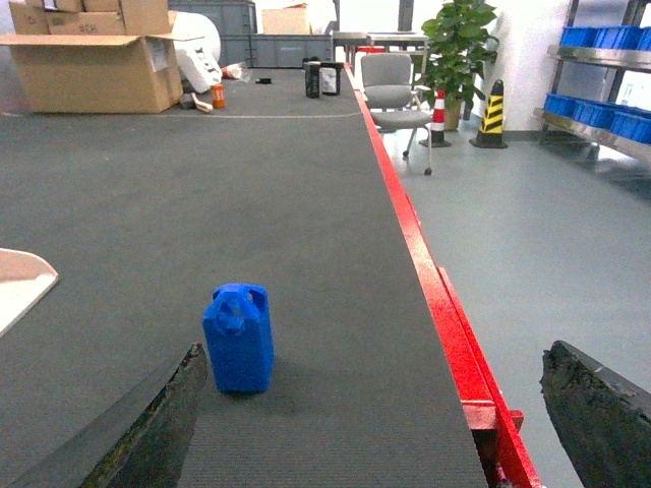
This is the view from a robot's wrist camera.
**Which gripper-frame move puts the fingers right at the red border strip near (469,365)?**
Right by 0.119 m; down by 0.221 m; forward by 0.210 m

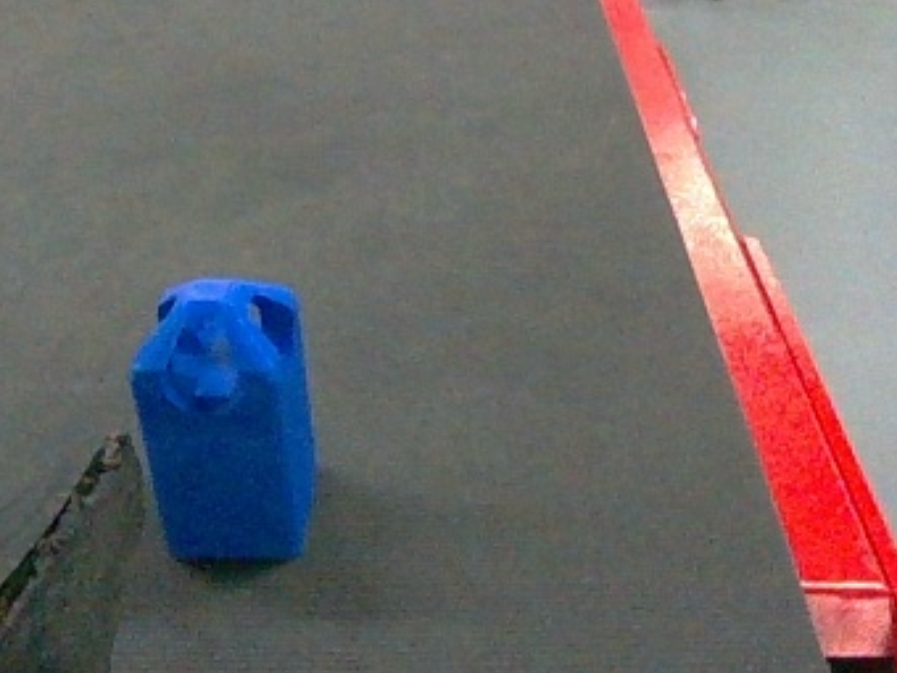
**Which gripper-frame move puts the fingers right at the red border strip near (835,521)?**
Right by 0.119 m; down by 0.222 m; forward by 0.196 m

